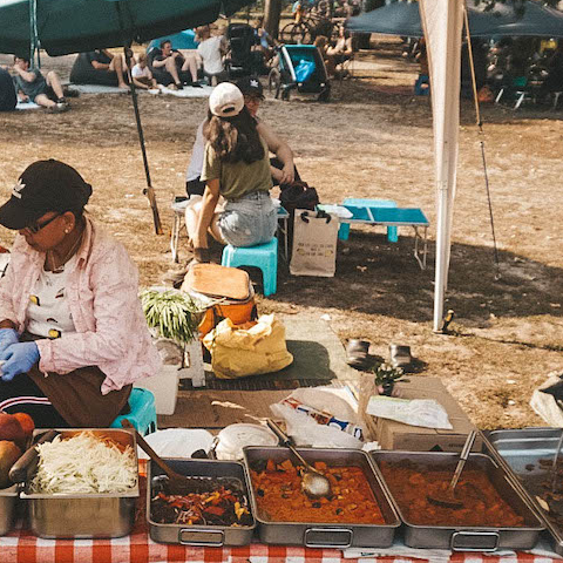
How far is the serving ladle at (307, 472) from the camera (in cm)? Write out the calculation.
Edge pixels: (265, 421), (330, 492)
Actual span ≈ 39.0 cm
Apparent span = √((330 - 265)² + (492 - 421)²) = 96 px
Focal length ≈ 910 px
Distance = focal length × actual span / apparent span = 910 × 39.0 / 96 = 369.7 cm
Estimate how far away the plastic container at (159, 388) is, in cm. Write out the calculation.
Edge pixels: (163, 365), (163, 415)
Actual span ≈ 31.5 cm
Apparent span = 415 - 365 = 50 px
Distance = focal length × actual span / apparent span = 910 × 31.5 / 50 = 573.3 cm
